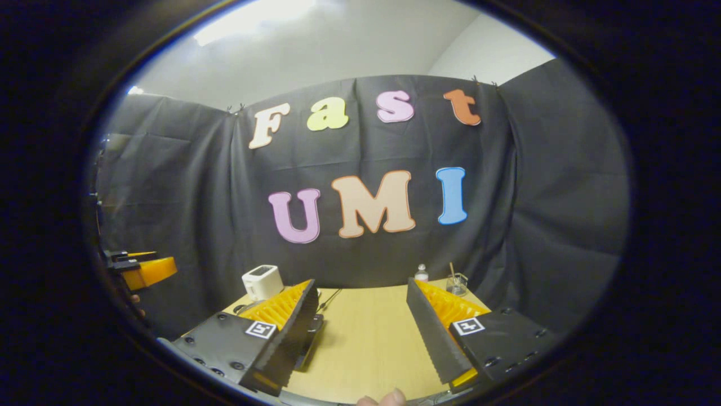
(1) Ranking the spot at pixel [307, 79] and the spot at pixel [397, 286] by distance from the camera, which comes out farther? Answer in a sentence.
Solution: That would be the spot at pixel [307, 79].
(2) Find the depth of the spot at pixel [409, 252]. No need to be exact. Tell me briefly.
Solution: About 86 cm from the camera.
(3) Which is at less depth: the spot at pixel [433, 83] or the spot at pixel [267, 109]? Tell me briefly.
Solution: The spot at pixel [433, 83], it seems.
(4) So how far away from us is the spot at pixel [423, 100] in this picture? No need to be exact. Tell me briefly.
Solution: Close to 81 cm.
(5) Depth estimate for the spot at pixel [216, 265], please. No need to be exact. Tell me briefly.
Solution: 89 cm, roughly.
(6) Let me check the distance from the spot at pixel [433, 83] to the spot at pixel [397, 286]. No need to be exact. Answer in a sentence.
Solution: I get 133 cm.
